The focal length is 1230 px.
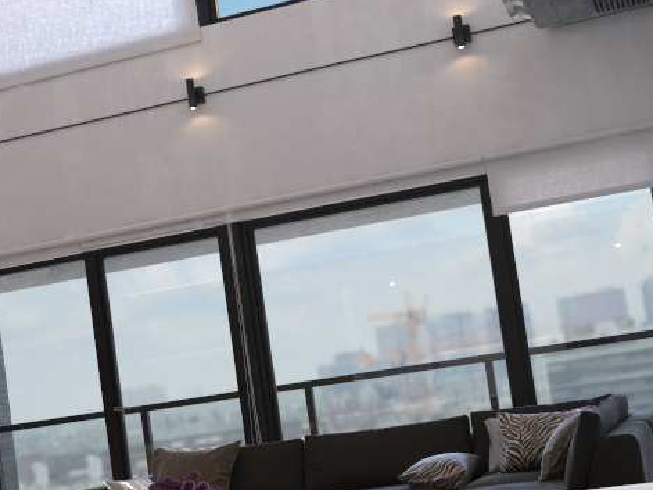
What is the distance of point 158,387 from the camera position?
7.81 metres

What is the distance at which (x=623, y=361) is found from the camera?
6.96 meters

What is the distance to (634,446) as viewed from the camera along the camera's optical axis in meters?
4.70

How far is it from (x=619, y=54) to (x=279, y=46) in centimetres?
204

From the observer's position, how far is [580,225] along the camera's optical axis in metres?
7.09

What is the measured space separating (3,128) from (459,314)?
3294mm

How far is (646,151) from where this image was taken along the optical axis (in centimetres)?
692

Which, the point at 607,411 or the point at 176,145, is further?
the point at 176,145

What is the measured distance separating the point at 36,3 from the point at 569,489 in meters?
5.12

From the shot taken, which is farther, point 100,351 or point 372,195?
point 100,351

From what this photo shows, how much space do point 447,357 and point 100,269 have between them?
2.35 metres

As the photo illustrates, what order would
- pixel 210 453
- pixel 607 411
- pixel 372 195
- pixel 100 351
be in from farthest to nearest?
pixel 100 351 → pixel 372 195 → pixel 210 453 → pixel 607 411

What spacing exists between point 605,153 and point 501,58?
0.82 m

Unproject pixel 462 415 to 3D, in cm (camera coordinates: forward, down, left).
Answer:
(668, 93, -74)

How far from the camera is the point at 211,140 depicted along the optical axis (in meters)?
7.74

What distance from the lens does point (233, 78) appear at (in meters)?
7.72

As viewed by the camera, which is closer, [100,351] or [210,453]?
[210,453]

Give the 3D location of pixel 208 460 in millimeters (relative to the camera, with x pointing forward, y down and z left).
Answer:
(6897, 1217, 668)

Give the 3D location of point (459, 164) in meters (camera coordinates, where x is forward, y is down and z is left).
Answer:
(7.20, -0.46, -0.77)

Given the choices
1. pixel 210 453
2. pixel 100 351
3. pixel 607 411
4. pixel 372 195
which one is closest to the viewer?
pixel 607 411

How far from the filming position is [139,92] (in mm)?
7914

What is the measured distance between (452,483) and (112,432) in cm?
267

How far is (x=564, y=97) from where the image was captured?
710 cm
